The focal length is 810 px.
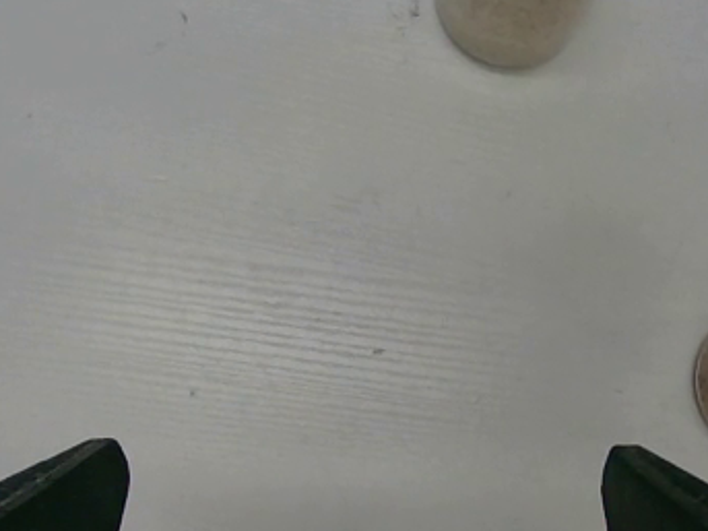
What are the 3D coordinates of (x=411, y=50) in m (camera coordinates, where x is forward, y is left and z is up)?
(0.351, -0.025, 0.089)

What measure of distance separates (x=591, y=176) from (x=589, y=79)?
4.3 cm

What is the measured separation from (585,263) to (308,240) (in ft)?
0.38

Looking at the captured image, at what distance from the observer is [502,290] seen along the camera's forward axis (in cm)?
33.3

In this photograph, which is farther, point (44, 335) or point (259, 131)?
point (259, 131)

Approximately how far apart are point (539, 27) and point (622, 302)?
0.12m

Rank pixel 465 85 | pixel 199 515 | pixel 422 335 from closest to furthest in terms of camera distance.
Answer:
1. pixel 199 515
2. pixel 422 335
3. pixel 465 85

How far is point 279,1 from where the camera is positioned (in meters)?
0.35

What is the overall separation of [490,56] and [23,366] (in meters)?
0.22

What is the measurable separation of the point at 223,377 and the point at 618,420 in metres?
0.16

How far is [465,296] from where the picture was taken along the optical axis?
0.33 metres

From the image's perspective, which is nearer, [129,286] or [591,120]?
[129,286]

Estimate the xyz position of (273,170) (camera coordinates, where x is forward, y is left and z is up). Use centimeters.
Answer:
(33.7, 3.2, 3.8)

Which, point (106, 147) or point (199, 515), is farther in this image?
point (106, 147)

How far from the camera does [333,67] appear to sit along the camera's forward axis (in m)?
0.35

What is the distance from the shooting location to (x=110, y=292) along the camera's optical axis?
322 millimetres

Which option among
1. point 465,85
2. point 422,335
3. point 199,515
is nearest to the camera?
point 199,515

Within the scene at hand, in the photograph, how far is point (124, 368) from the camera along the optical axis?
317 mm

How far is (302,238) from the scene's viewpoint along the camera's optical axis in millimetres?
332

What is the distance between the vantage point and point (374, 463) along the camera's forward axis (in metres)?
0.32

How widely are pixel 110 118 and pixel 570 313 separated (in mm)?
203

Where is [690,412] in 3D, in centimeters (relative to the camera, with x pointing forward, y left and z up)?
(32.8, -14.2, -6.1)

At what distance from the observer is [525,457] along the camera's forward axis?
12.59 inches
